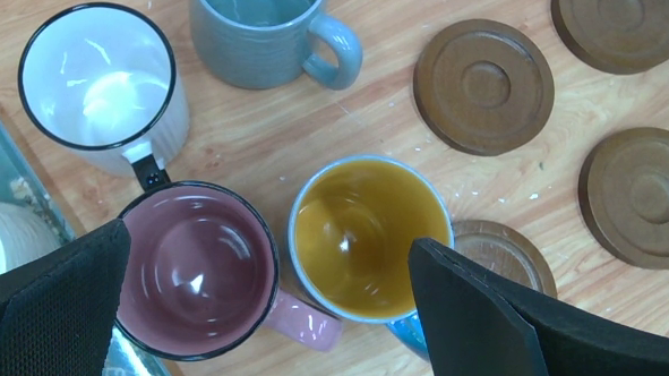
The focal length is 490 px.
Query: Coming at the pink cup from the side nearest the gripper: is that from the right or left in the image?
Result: right
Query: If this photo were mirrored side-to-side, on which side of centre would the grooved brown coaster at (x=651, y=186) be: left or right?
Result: left
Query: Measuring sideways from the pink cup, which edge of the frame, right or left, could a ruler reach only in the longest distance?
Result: right
